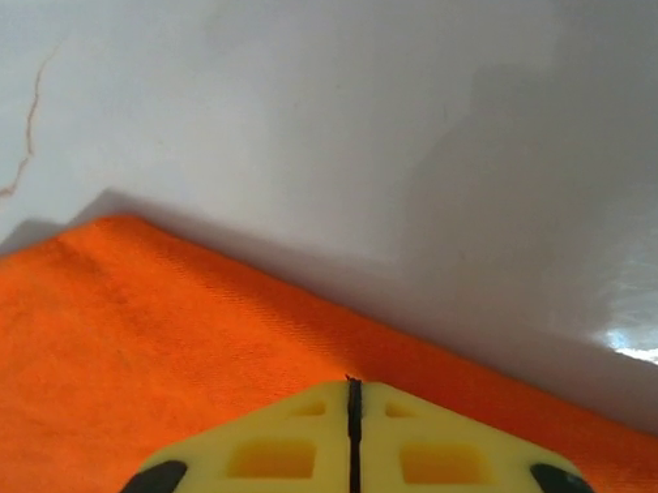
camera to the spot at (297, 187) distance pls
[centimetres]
9.9 cm

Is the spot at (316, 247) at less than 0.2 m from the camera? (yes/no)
yes

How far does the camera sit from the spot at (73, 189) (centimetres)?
13.0 cm

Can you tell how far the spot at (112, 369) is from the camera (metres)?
0.139 m

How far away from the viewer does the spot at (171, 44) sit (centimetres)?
9.6 cm

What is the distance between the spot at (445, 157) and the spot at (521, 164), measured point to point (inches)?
0.5 in

